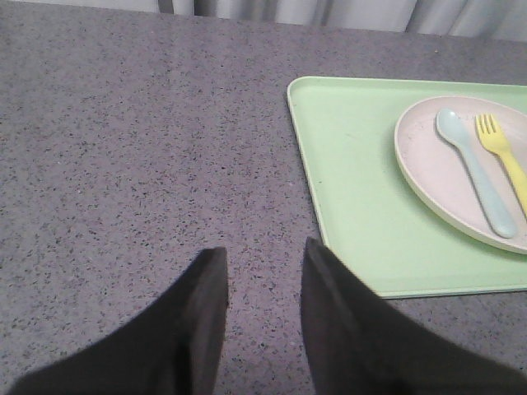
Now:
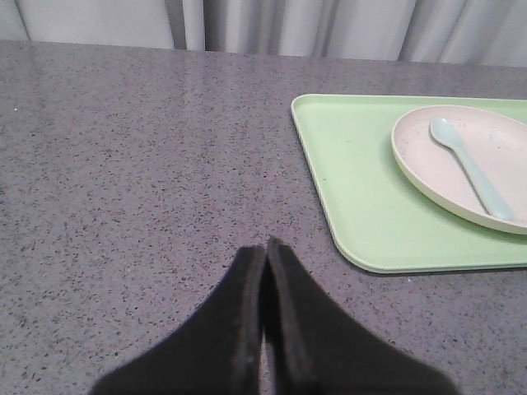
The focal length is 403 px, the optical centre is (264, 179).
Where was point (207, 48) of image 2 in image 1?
[196, 13]
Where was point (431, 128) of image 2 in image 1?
[436, 122]
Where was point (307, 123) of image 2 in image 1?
[304, 111]
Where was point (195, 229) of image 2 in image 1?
[179, 242]
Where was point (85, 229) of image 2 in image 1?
[58, 242]
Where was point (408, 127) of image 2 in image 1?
[412, 121]
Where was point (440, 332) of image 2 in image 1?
hidden
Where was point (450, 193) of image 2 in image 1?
[452, 201]
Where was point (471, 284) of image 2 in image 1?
[467, 308]
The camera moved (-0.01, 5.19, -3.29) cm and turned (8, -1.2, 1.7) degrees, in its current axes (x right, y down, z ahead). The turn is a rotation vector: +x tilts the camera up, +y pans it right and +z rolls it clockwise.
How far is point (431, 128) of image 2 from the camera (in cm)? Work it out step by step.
In image 1: (436, 122)
Lens distortion: small
Corrected for the turn = (436, 122) rotated by (-8, 1.2, -1.7) degrees = (443, 173)
Disparity in y = 173 - 128 = 45 px
Pixels from centre = 173 - 179 = -6 px
Depth = (focal length · move down - pixels from centre · move ahead) / disparity = (403 · 5.19 - (-6) · (-3.29)) / 45 = (2091.57 - 19.74) / 45 = 2071.83 / 45 = 46.0 cm
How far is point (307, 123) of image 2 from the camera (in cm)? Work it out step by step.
In image 1: (304, 111)
Lens distortion: small
Corrected for the turn = (304, 111) rotated by (-8, 1.2, -1.7) degrees = (311, 167)
Disparity in y = 167 - 123 = 44 px
Pixels from centre = 167 - 179 = -12 px
Depth = (focal length · move down - pixels from centre · move ahead) / disparity = (403 · 5.19 - (-12) · (-3.29)) / 44 = (2091.57 - 39.48) / 44 = 2052.09 / 44 = 46.6 cm
